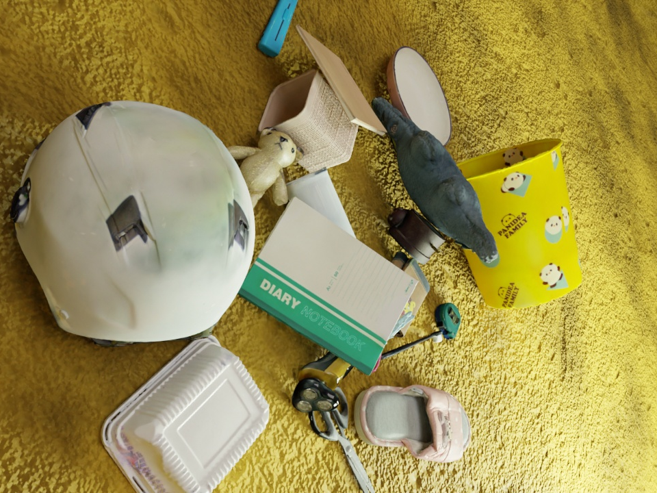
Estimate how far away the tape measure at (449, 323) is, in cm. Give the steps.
Edge pixels: (448, 302), (447, 339)
True size: about 6.4 cm
Size in pixels = sqrt((448 - 447)^2 + (339 - 302)^2) = 37 px
Focal length: about 630 px
Depth = focal length * true size / size in pixels = 630 * 6.4 / 37 = 109.0 cm
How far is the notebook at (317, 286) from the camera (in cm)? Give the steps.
Edge pixels: (261, 248), (394, 333)
True size: about 20.6 cm
Size in pixels = sqrt((394 - 261)^2 + (333 - 248)^2) = 158 px
Depth = focal length * true size / size in pixels = 630 * 20.6 / 158 = 82.1 cm
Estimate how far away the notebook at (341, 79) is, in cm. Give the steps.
Edge pixels: (297, 25), (384, 134)
True size: about 20.5 cm
Size in pixels = sqrt((384 - 297)^2 + (134 - 25)^2) = 139 px
Depth = focal length * true size / size in pixels = 630 * 20.5 / 139 = 92.9 cm
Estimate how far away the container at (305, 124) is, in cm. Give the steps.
Edge pixels: (279, 84), (336, 165)
True size: about 14.0 cm
Size in pixels = sqrt((336 - 279)^2 + (165 - 84)^2) = 99 px
Depth = focal length * true size / size in pixels = 630 * 14.0 / 99 = 89.1 cm
